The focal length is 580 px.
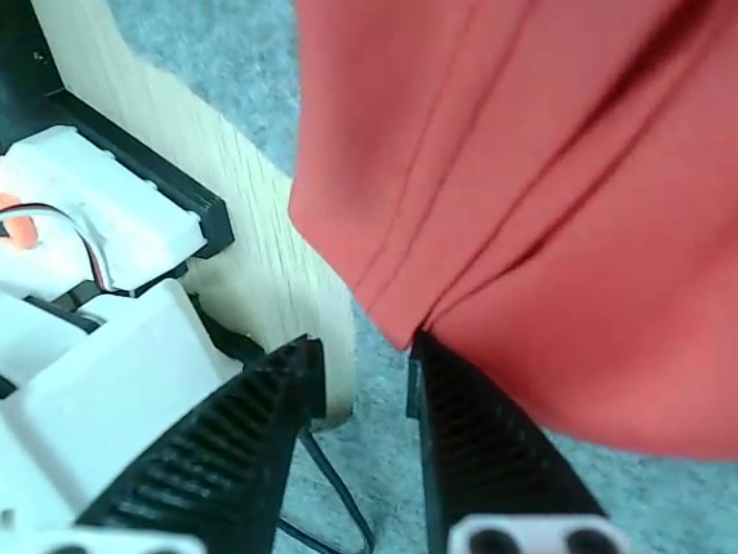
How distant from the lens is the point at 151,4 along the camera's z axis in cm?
12.4

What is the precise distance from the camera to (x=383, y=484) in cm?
18.5

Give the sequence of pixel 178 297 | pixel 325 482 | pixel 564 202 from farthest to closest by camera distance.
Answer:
pixel 325 482 > pixel 178 297 > pixel 564 202

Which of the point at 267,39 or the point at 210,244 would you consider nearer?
the point at 267,39

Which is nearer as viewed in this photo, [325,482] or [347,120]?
[347,120]

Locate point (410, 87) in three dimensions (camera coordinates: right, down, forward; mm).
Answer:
(7, -34, 104)

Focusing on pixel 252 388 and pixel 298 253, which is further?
pixel 298 253

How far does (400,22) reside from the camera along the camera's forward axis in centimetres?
9.6

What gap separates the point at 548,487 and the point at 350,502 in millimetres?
123

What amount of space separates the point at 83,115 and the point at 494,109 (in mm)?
113

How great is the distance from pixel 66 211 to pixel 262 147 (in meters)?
0.060

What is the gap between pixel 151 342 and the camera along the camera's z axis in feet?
0.437

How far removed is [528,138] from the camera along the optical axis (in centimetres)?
9.9

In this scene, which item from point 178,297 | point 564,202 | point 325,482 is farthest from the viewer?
point 325,482

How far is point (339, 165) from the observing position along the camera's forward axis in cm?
12.0

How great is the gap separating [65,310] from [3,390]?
0.030 meters

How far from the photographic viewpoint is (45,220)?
16.0 cm

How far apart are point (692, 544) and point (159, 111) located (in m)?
0.165

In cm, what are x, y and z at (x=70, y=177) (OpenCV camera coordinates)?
(-7.7, -2.5, 14.9)

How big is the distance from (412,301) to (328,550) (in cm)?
14.0

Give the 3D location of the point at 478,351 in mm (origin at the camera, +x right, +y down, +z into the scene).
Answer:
(24, 16, 129)

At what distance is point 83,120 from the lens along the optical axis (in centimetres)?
15.4

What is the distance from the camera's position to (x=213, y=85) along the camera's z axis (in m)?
0.130
